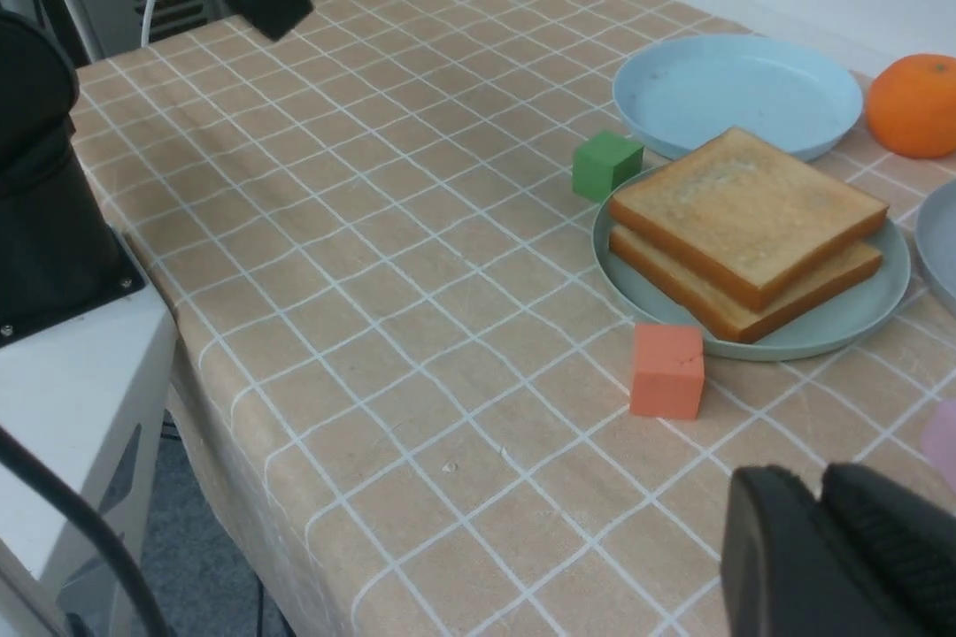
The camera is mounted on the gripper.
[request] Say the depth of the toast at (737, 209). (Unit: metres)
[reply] The distance between the lens and the toast at (737, 209) is 0.476 metres.
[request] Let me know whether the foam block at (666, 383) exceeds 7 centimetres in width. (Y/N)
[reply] N
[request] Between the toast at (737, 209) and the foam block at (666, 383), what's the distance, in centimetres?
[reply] The direct distance between the toast at (737, 209) and the foam block at (666, 383) works out to 13.3 centimetres.
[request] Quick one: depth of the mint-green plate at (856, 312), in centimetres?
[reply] In camera coordinates, the mint-green plate at (856, 312) has a depth of 46.8 centimetres.
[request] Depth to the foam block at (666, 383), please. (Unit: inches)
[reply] The depth of the foam block at (666, 383) is 16.0 inches.
